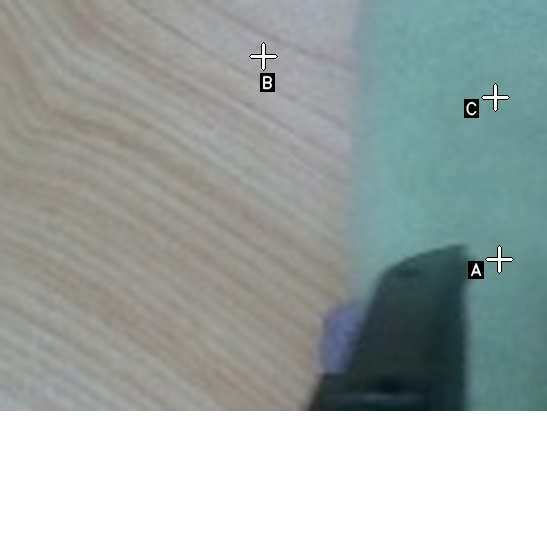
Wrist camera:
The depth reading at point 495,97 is 13 centimeters.
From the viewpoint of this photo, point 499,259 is 12 centimeters away.
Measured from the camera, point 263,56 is 17 centimeters away.
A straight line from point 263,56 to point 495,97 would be 6 centimeters long.
